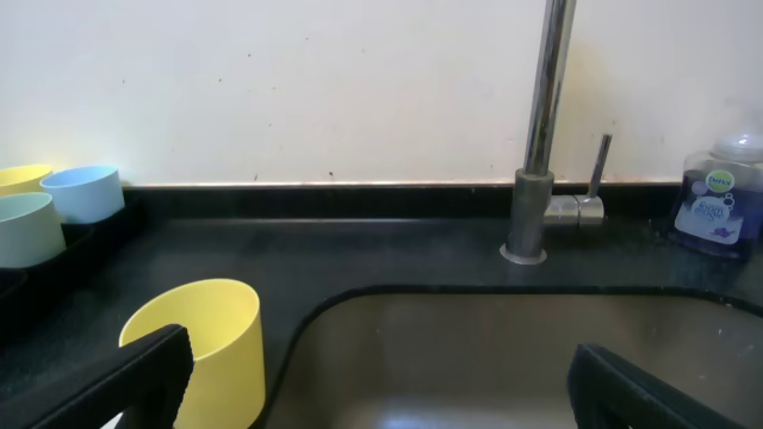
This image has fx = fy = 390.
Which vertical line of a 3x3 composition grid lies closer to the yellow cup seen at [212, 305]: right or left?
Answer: Left
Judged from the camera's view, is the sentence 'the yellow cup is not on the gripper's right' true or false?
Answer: True
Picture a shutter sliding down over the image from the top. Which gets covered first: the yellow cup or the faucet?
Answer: The faucet
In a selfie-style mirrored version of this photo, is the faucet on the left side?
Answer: Yes
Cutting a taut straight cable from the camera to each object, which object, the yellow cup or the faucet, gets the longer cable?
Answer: The faucet
